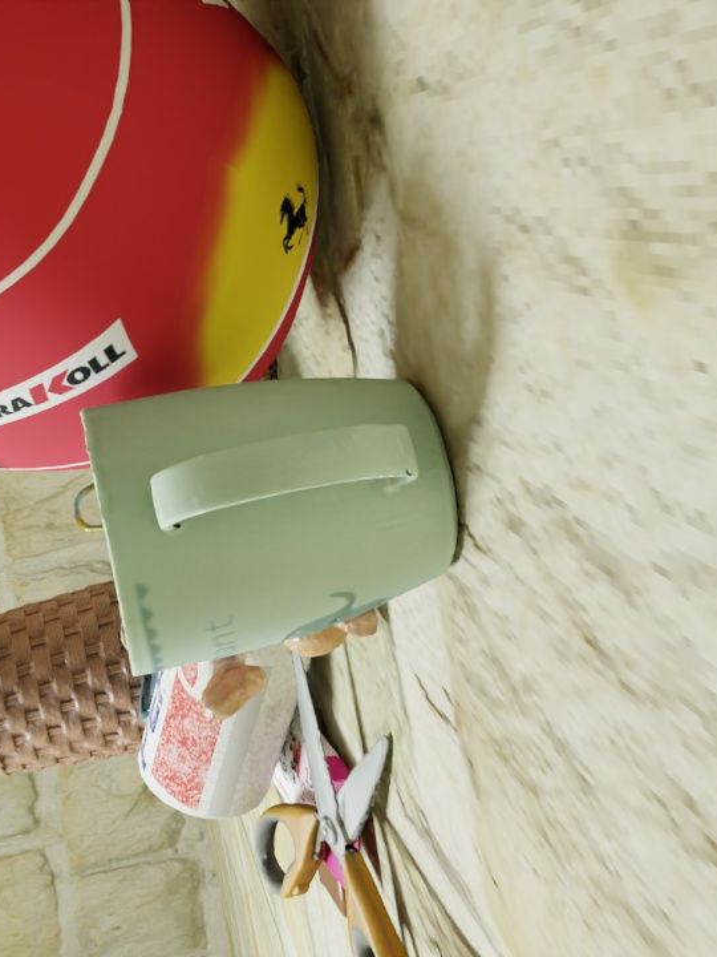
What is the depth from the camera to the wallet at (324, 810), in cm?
74.3
